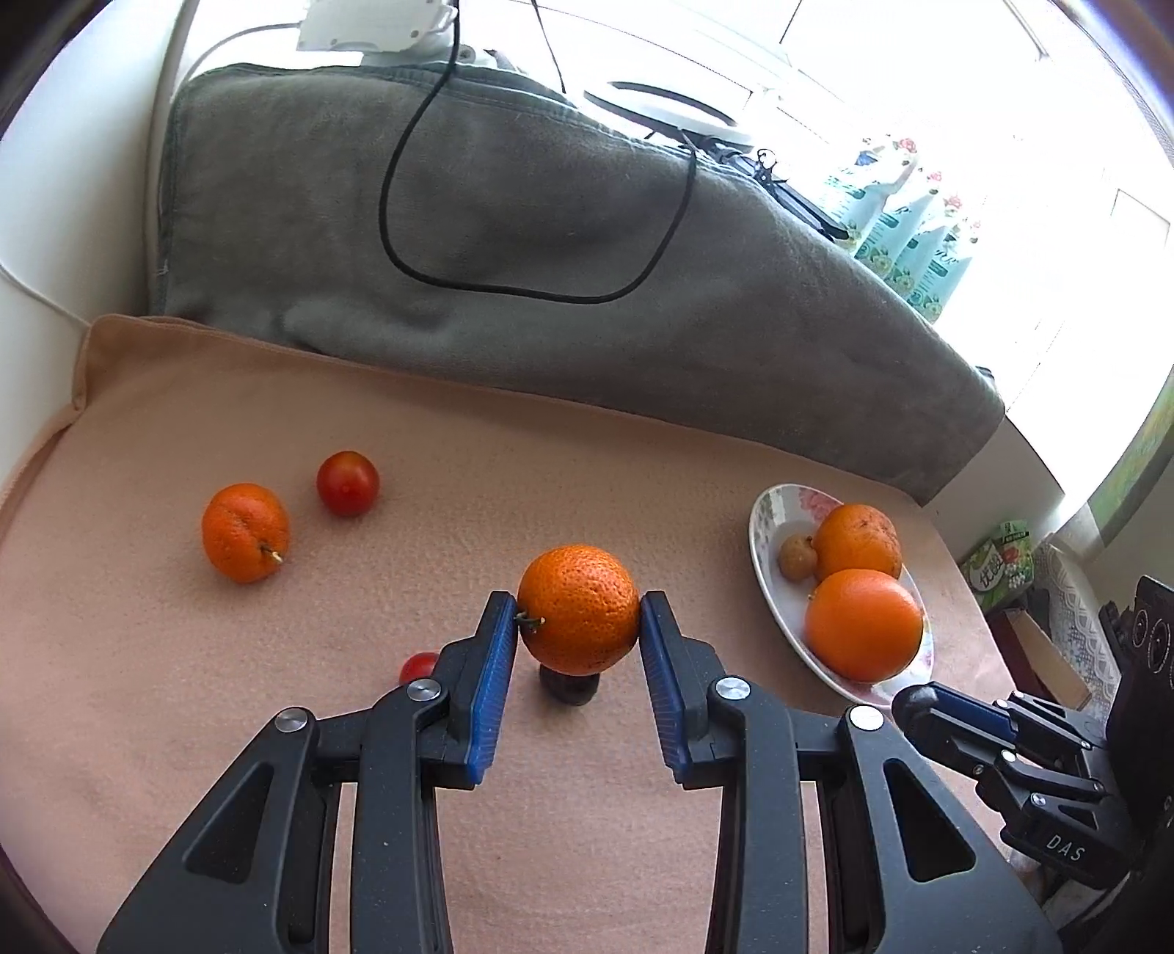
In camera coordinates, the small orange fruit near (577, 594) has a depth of 0.109 m.
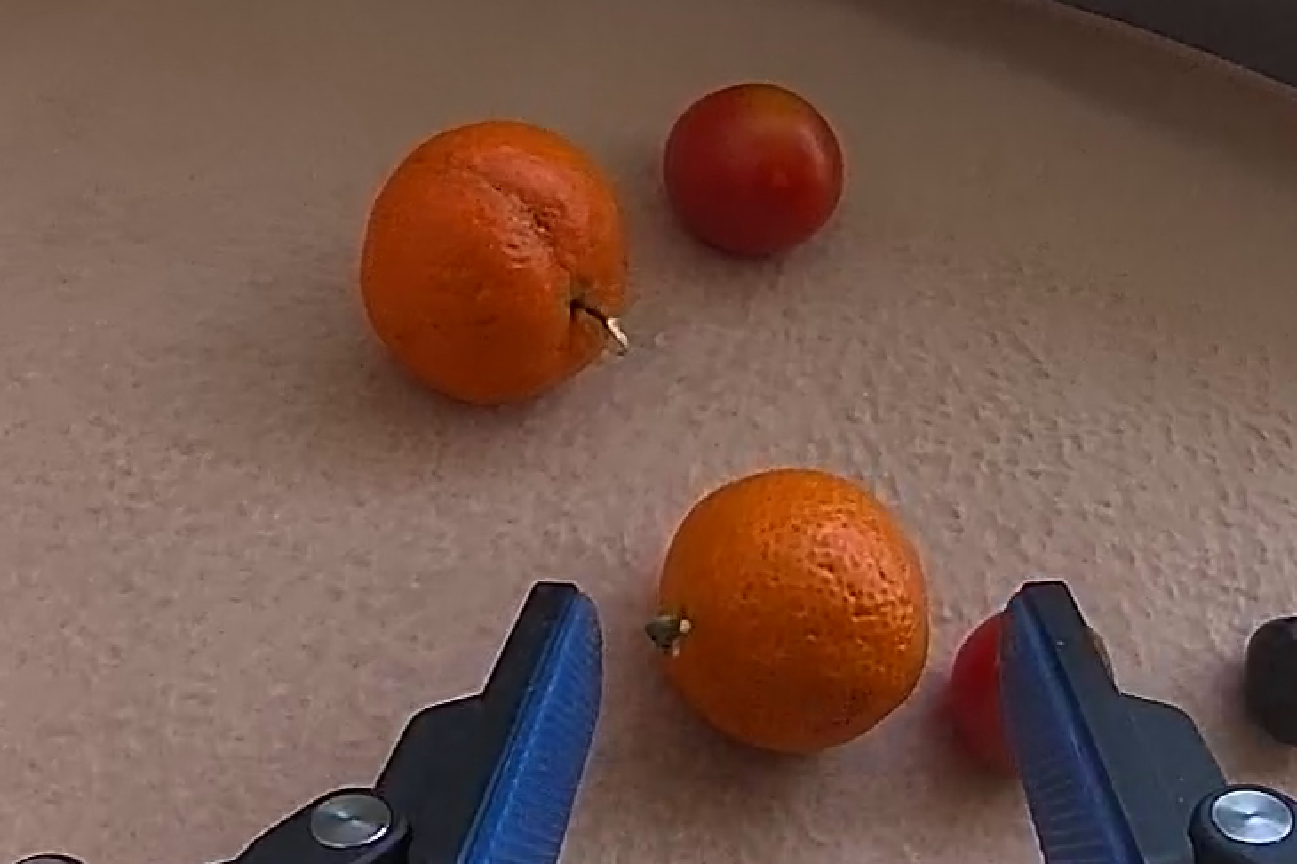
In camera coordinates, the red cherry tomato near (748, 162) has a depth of 0.183 m.
